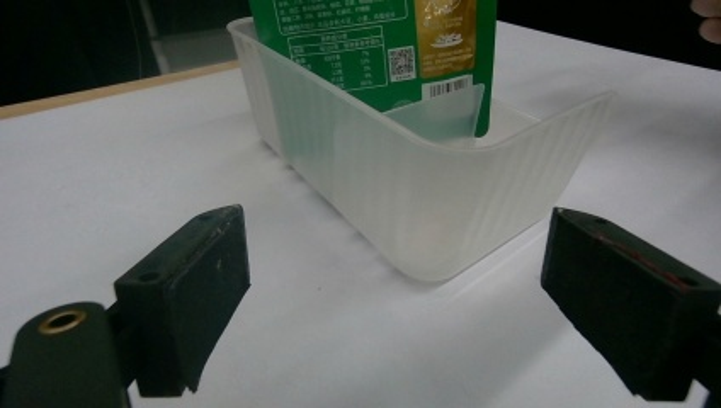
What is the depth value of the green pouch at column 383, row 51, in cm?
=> approx. 24.9 cm
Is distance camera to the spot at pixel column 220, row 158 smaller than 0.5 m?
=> yep
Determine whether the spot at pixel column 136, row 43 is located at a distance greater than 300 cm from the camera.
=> nope
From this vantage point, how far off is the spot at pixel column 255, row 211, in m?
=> approx. 0.252 m
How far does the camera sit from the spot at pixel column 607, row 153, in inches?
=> approx. 12.6 in
